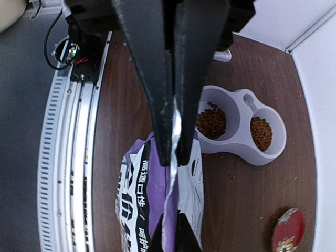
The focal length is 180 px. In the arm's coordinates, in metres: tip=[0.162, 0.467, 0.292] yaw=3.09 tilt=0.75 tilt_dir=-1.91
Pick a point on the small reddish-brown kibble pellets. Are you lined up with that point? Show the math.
Small reddish-brown kibble pellets: at (211, 122)
Spot straight below the gripper: (139, 190)
Gap right in the picture ≈ 0.159 m
Gap up in the picture ≈ 0.148 m
Picture right, in the arm's axes = (cos(yaw), sin(yaw)) = (cos(3.09), sin(3.09)) = (-0.999, 0.052)
Picture up, in the arm's axes = (-sin(yaw), cos(yaw)) = (-0.052, -0.999)
Move = gap right * picture right + gap up * picture up = 0.159 * (-0.999, 0.052) + 0.148 * (-0.052, -0.999) = (-0.167, -0.140) m
Target = tip + move = (0.162, 0.467) + (-0.167, -0.140) = (-0.005, 0.327) m
Length of the move = sqrt((-0.167)^2 + (-0.140)^2) = 0.218 m
Lined up (within 0.02 m)? 0.218 >= 0.02, so no
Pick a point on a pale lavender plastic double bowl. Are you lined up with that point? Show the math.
Pale lavender plastic double bowl: at (242, 112)
Spot straight below the gripper: (139, 190)
Gap right in the picture ≈ 0.227 m
Gap up in the picture ≈ 0.166 m
Picture right, in the arm's axes = (cos(yaw), sin(yaw)) = (cos(3.09), sin(3.09)) = (-0.999, 0.052)
Picture up, in the arm's axes = (-sin(yaw), cos(yaw)) = (-0.052, -0.999)
Move = gap right * picture right + gap up * picture up = 0.227 * (-0.999, 0.052) + 0.166 * (-0.052, -0.999) = (-0.235, -0.154) m
Target = tip + move = (0.162, 0.467) + (-0.235, -0.154) = (-0.073, 0.313) m
Length of the move = sqrt((-0.235)^2 + (-0.154)^2) = 0.281 m
Lined up (within 0.02 m)? 0.281 >= 0.02, so no
